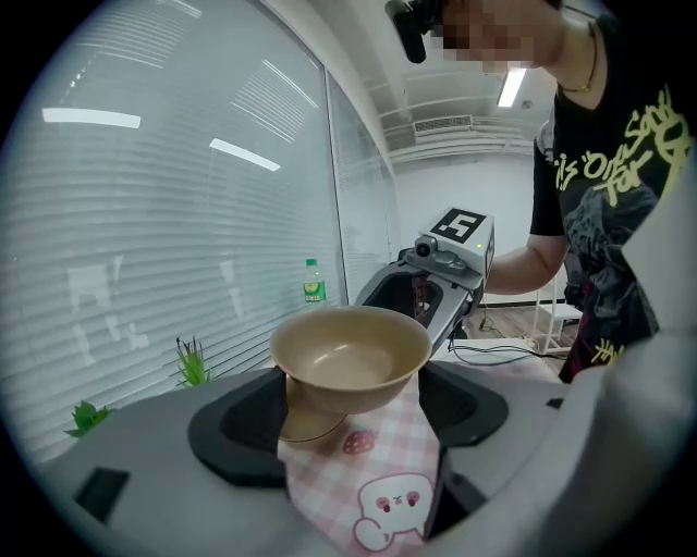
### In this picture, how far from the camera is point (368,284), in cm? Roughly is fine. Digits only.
21

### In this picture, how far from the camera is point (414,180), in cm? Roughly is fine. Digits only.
250

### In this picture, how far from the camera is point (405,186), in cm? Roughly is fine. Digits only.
255

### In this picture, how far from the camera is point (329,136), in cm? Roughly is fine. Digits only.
69

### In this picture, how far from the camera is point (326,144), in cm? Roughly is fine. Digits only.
66

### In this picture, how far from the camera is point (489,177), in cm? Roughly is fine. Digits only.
210

